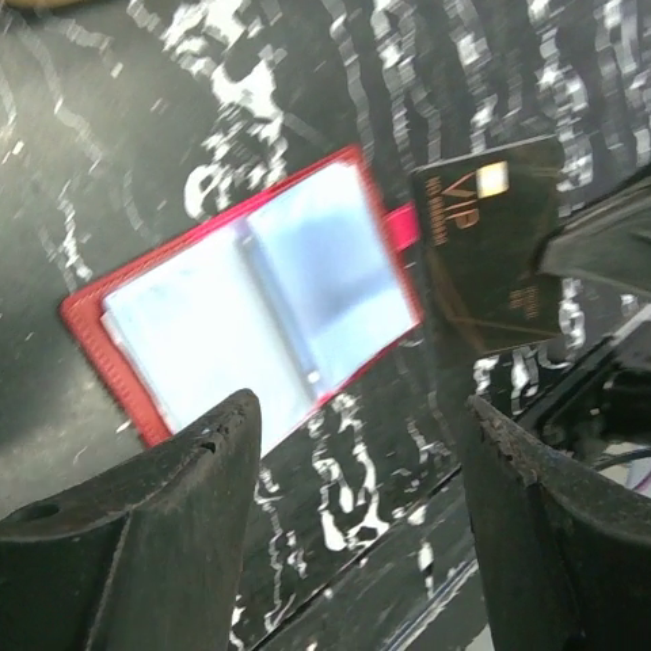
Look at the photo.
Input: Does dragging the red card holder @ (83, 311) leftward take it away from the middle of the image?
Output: yes
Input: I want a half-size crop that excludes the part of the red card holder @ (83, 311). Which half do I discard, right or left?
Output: left
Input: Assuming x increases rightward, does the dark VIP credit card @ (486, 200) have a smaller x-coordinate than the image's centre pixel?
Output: no
